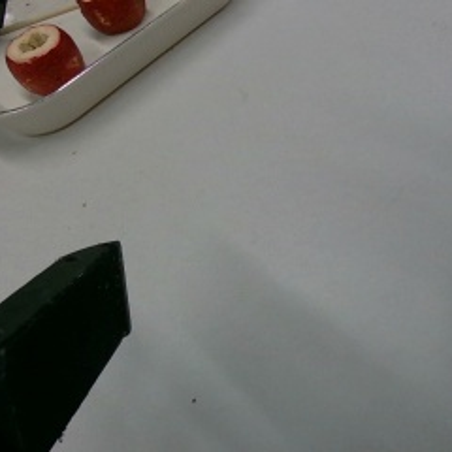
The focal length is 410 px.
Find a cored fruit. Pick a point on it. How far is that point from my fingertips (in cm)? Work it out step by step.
Where the fingertips would meet: at (317, 249), depth ≈ 11.2 cm
Cored fruit: at (44, 53), depth ≈ 17.1 cm
Ahead = object depth - fingertip depth = 17.1 - 11.2 = 5.9 cm
Right of the fingertips ≈ -11.0 cm
Down from the fingertips ≈ -7.9 cm
Total distance = √(ahead² + right² + down²) = √(5.9² + (-11.0)² + (-7.9)²) = 14.8 cm
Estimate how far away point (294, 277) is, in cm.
12.0
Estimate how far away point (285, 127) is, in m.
0.155
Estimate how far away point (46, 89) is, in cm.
18.0
